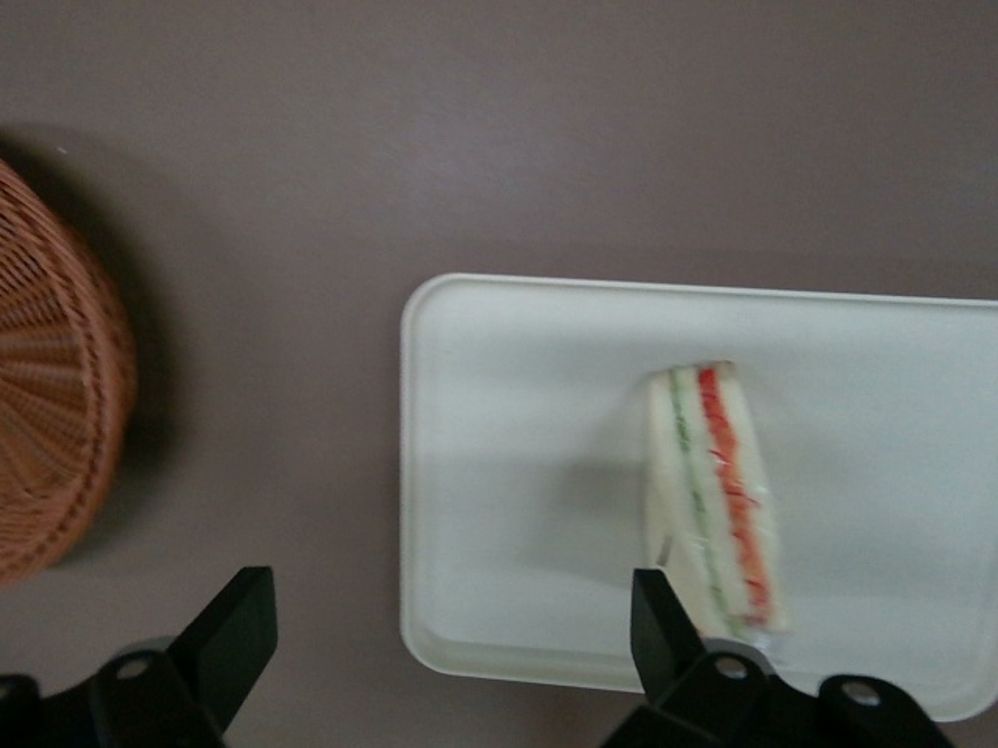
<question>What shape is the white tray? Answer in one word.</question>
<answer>Rectangular</answer>
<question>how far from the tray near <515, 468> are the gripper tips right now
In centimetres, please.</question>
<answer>21.3 cm</answer>
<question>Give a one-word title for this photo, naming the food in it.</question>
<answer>Sandwich</answer>
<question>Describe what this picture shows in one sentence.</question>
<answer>A wrapped sandwich lies on a white tray on a grayish-brown surface, with part of a brown wicker basket on the left and two black gripper fingers at the bottom.</answer>
